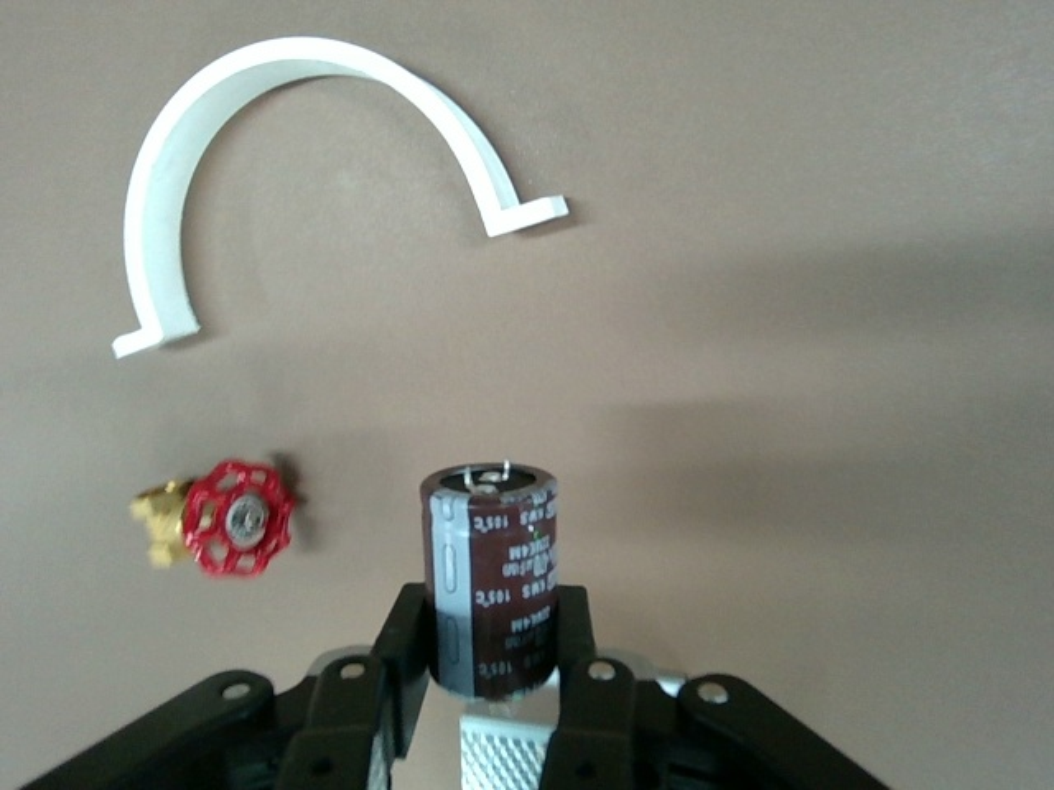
[request] Judging by the image, how wide do you think the brown electrolytic capacitor seen at 491,568 is? (Unit: meters) Number only.
[reply] 0.028
[request] Length of the brown electrolytic capacitor seen at 491,568? (Unit: meters) Number only.
[reply] 0.050
[request] Which is the more faraway one, the white curved clip seen at 282,63 or the brown electrolytic capacitor seen at 491,568?
[reply] white curved clip
